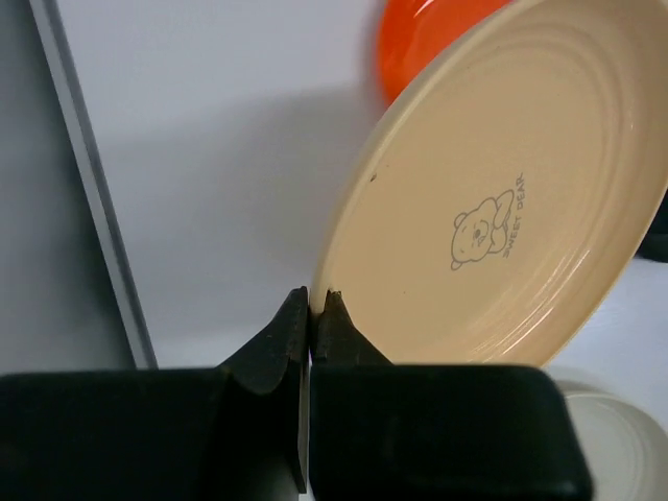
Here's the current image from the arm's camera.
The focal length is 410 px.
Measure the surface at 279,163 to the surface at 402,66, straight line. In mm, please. 107 millimeters
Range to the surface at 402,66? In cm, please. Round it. 27 centimeters
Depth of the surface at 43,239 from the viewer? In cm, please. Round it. 31 centimeters
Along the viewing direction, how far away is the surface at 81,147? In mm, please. 283 millimeters
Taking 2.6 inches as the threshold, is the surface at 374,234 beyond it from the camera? yes
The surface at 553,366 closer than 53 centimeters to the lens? yes
